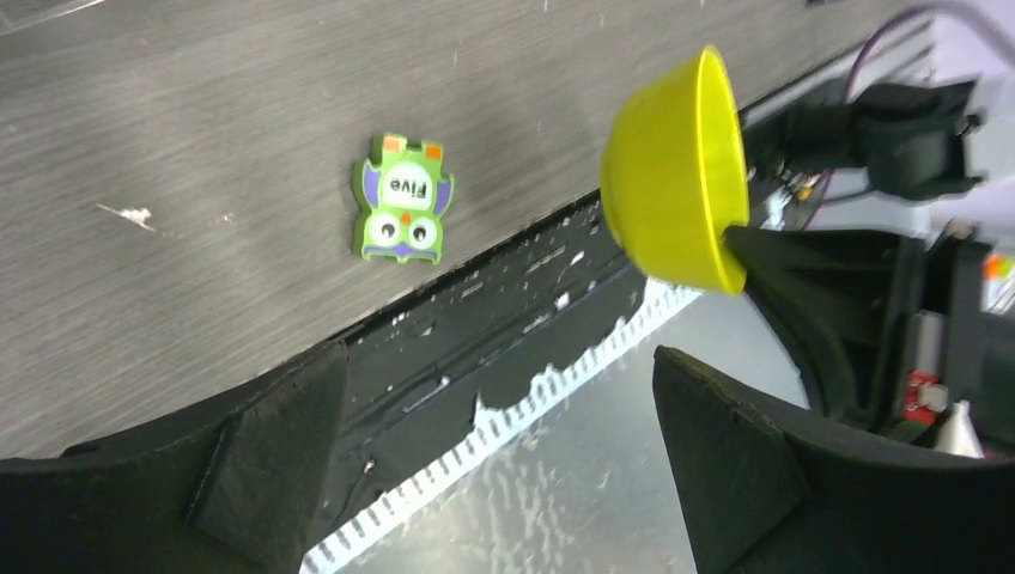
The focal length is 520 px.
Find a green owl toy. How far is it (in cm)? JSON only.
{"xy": [403, 185], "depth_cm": 28.7}
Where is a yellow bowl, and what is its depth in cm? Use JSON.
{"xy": [670, 170], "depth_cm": 19.9}
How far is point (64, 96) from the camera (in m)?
0.219
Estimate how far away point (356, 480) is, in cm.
32.0
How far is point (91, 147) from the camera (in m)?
0.227
